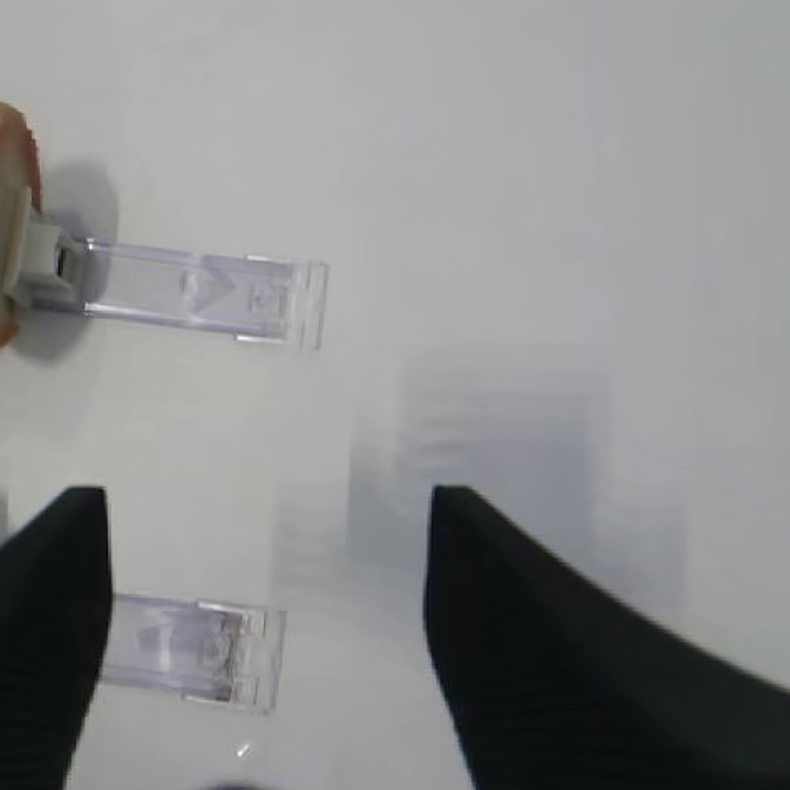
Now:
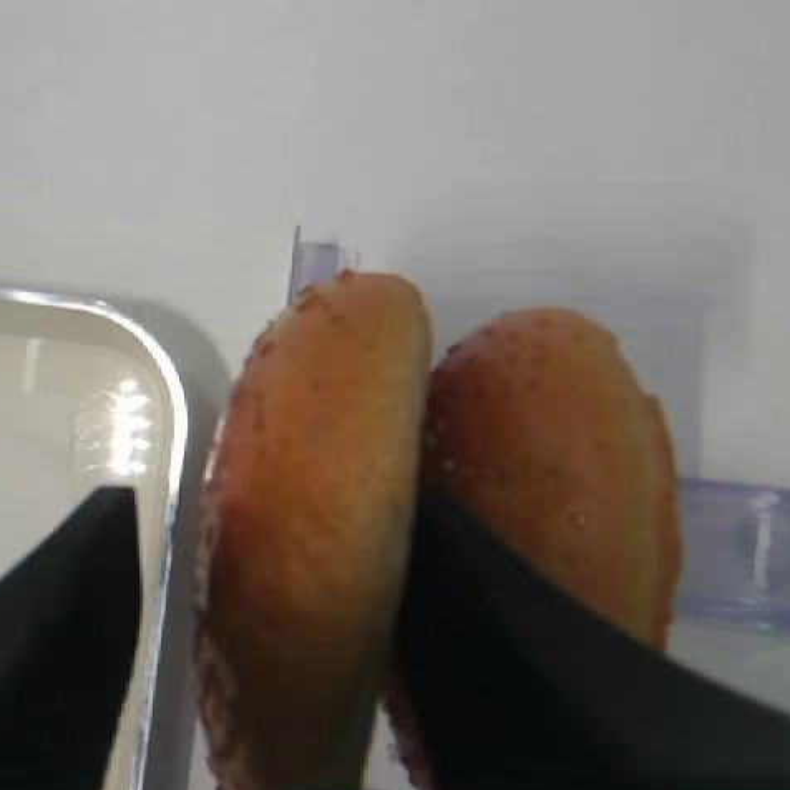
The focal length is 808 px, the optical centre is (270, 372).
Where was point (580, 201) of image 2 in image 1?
[99, 104]
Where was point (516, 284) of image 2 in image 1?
[64, 147]
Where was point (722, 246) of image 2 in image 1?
[171, 130]
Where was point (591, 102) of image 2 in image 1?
[106, 53]
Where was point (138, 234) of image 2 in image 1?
out of view
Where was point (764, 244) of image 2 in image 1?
[192, 130]
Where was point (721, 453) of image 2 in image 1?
[167, 238]
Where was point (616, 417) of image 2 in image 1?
out of view
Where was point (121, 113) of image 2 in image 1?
out of view
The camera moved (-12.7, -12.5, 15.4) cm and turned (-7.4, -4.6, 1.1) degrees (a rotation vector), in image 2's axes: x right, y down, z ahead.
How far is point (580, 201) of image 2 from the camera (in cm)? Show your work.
Same point in image 1: (99, 104)
Lens distortion: small
Corrected for the turn = (99, 104) rotated by (7.4, 4.6, -1.1) degrees = (152, -10)
Disparity in x = 152 - 580 = -428 px
Pixels from centre = 152 - 270 = -118 px
Depth = (focal length * move right - pixels from centre * move ahead) / disparity = (808 * (-12.7) - (-118) * 15.4) / (-428) = (-10261.6 - (-1817.2)) / (-428) = -8444.4 / (-428) = 19.7 cm
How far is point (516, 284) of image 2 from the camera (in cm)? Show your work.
Same point in image 1: (64, 147)
Lens distortion: small
Corrected for the turn = (64, 147) rotated by (7.4, 4.6, -1.1) degrees = (119, 38)
Disparity in x = 119 - 516 = -397 px
Pixels from centre = 119 - 270 = -151 px
Depth = (focal length * move right - pixels from centre * move ahead) / disparity = (808 * (-12.7) - (-151) * 15.4) / (-397) = (-10261.6 - (-2325.4)) / (-397) = -7936.2 / (-397) = 20.0 cm
